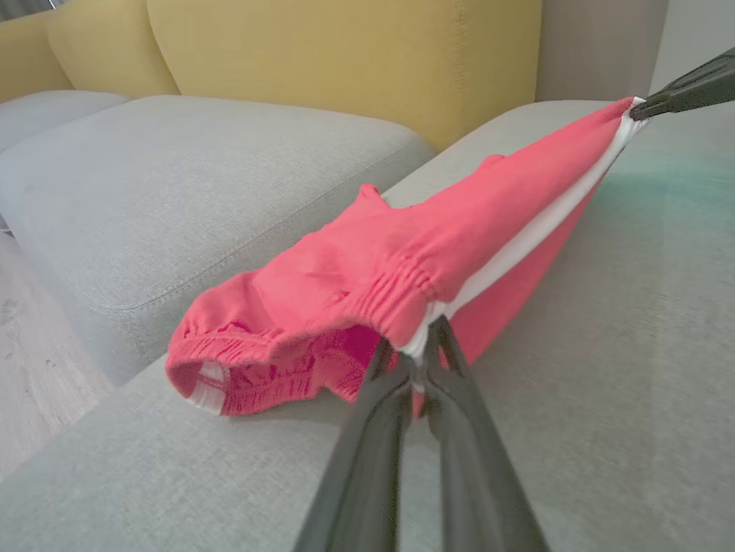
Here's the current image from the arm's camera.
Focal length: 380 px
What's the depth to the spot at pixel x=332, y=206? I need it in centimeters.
53.0 centimeters.
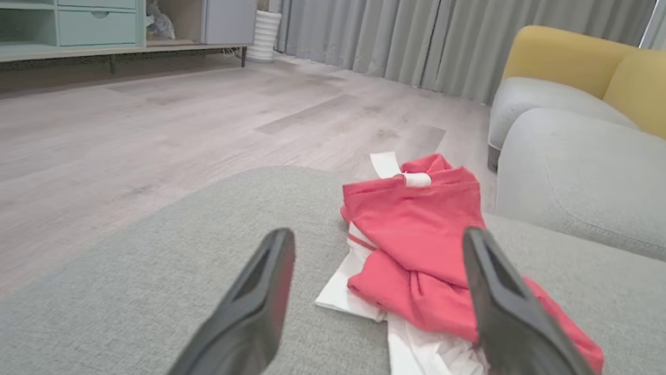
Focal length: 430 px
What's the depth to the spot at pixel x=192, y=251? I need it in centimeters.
33.1 centimeters.
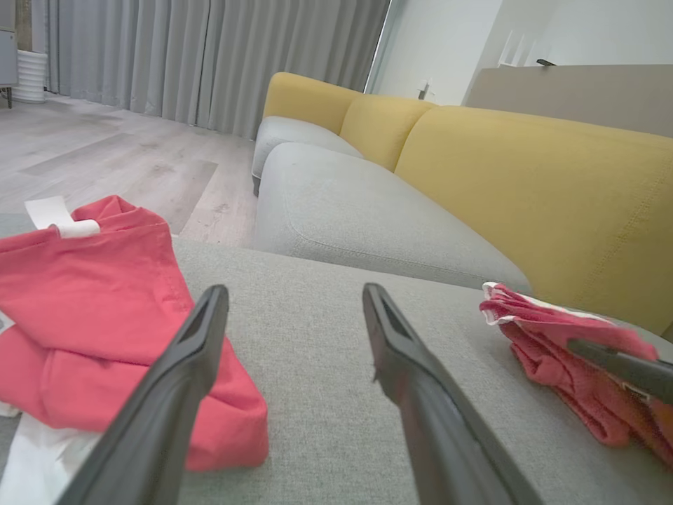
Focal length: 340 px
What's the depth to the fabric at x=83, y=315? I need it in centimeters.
17.4 centimeters.
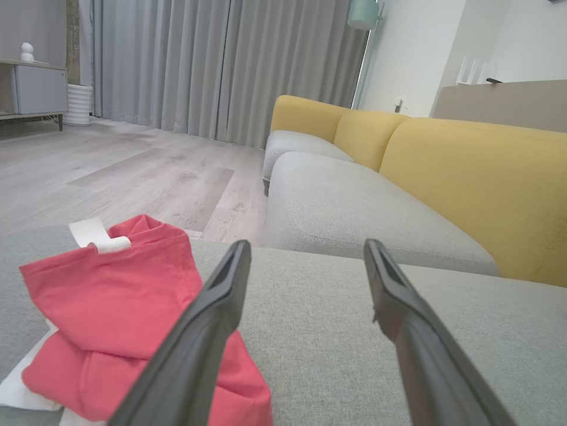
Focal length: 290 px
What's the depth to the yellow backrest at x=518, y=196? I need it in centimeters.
71.0 centimeters.
